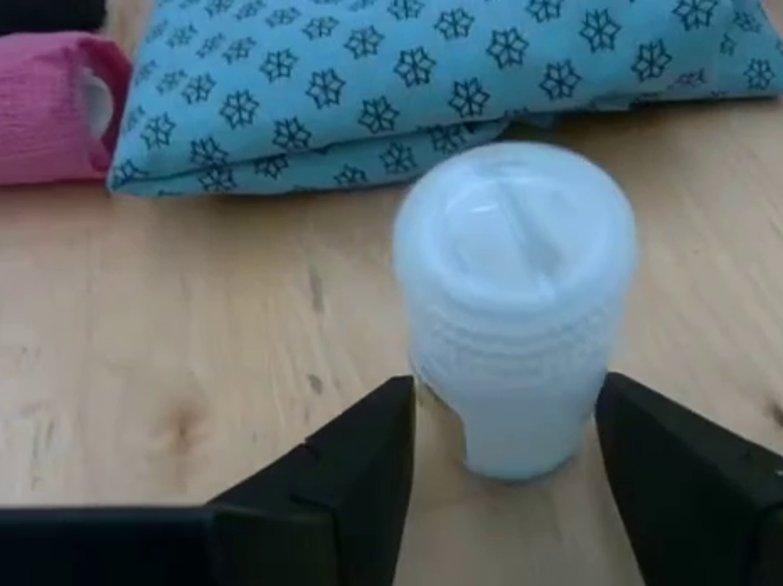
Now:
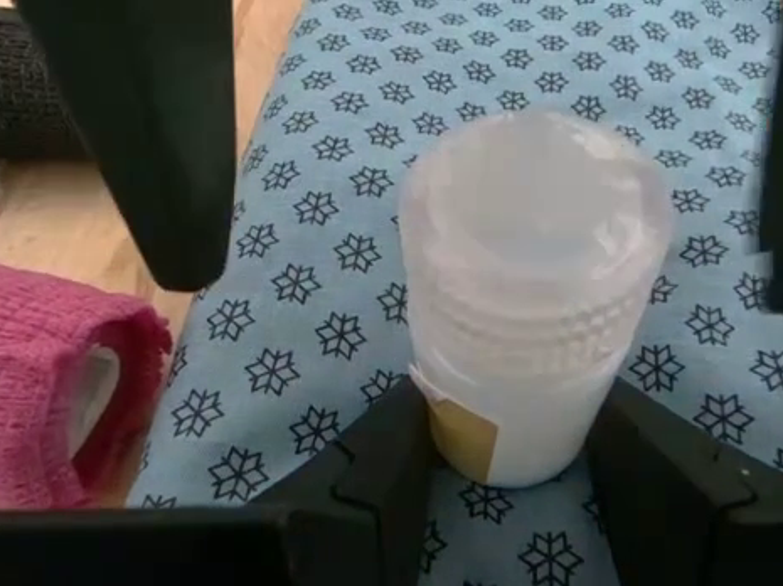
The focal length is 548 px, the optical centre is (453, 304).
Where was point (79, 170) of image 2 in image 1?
hidden
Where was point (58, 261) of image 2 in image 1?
hidden
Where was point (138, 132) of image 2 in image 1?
out of view
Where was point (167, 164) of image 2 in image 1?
out of view
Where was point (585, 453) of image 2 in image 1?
on the gripper
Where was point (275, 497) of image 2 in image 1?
on the gripper
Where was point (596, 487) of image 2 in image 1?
on the gripper
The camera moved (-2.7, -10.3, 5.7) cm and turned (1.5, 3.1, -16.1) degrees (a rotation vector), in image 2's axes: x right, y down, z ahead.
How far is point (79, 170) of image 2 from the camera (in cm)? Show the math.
Match in image 1: hidden, so can't triangulate
Depth by eye ~ 15.9 cm
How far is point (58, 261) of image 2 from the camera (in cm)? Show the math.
Match in image 1: hidden, so can't triangulate
Depth by eye ~ 14.1 cm
